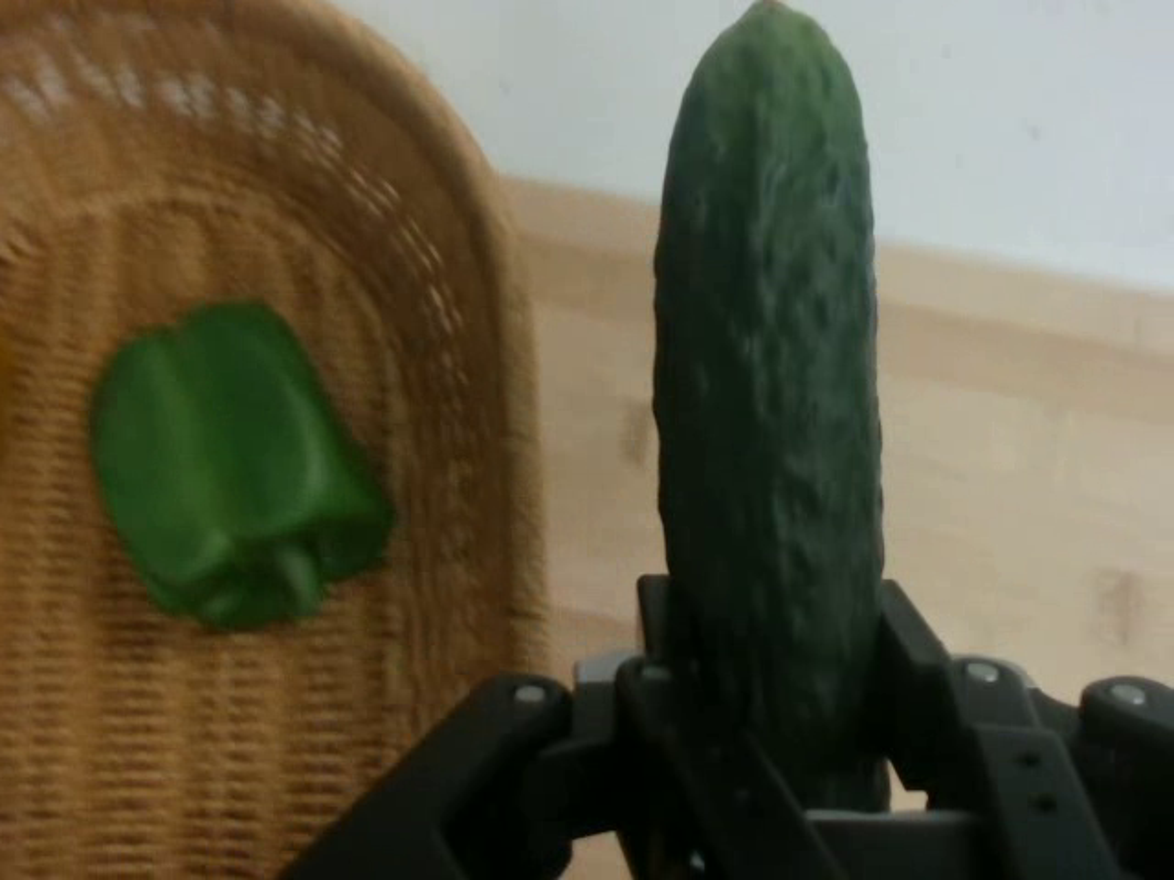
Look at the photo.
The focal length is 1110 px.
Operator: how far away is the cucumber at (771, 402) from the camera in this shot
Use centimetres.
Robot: Its depth is about 14.4 centimetres.
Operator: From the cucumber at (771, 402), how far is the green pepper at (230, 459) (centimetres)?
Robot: The distance is about 18.7 centimetres.
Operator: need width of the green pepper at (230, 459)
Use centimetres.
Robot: 6.3 centimetres, roughly.
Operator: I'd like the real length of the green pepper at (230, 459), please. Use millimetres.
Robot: My estimate is 88 millimetres.
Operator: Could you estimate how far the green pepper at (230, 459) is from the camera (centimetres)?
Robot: Estimated at 29.0 centimetres.
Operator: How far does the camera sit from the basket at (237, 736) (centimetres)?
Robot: Close to 32.2 centimetres.
